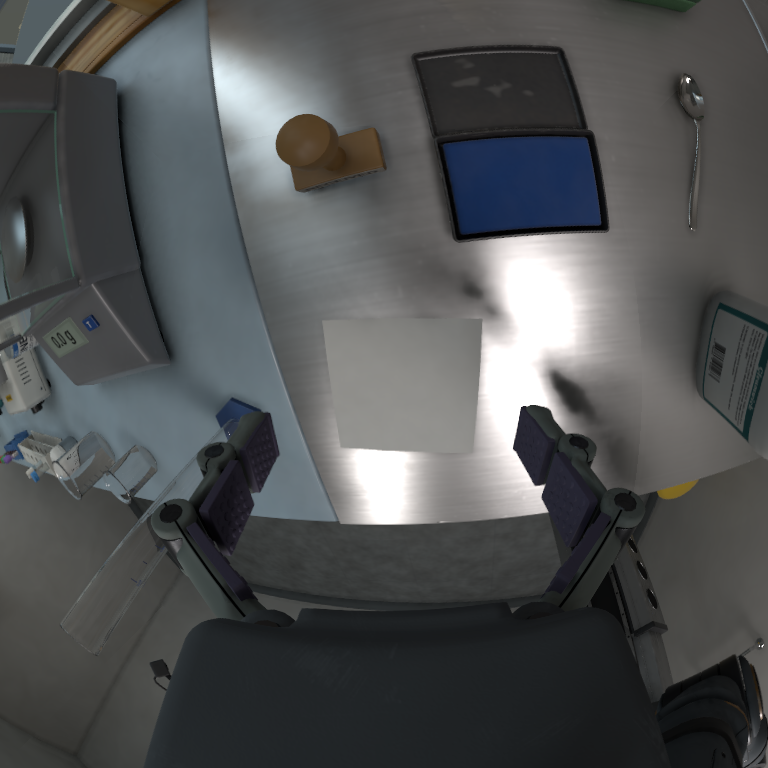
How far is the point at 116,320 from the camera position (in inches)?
8.49

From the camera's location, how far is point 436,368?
0.25 metres

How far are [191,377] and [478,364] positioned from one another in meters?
0.27

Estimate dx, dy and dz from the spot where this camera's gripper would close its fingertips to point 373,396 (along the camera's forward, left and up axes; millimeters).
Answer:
(130, 14, 10)

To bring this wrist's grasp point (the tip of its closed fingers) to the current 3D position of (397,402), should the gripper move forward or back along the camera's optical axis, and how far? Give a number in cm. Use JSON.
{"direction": "forward", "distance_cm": 12.9}

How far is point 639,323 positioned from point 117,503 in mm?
3282

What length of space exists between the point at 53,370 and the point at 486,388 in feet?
2.12

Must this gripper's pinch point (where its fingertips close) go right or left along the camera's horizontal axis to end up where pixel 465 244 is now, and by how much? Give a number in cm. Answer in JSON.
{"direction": "right", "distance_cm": 5.0}

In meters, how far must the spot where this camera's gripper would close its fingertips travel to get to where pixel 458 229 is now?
0.14

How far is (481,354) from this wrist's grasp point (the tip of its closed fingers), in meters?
0.13

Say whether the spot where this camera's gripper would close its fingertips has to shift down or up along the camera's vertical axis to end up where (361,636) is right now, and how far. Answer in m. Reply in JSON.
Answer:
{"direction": "down", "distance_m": 0.020}

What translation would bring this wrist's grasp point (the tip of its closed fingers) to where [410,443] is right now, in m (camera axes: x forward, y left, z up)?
(0.145, -0.018, -0.032)

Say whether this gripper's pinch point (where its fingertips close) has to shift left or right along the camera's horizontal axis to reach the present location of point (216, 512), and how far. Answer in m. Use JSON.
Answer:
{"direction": "left", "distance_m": 0.055}

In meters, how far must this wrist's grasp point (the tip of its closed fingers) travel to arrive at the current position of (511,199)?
0.16

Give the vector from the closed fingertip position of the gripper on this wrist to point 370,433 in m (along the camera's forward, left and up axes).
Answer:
(0.147, 0.017, -0.023)

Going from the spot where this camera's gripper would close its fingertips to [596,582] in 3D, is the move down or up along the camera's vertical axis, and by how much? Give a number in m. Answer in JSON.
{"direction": "down", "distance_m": 0.030}

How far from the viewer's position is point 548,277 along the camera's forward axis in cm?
20.4

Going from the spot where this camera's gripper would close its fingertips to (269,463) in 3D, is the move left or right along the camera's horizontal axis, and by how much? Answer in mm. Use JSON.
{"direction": "left", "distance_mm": 53}

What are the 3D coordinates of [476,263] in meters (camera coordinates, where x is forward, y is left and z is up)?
(0.209, -0.064, 0.083)

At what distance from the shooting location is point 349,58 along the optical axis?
15.1 centimetres
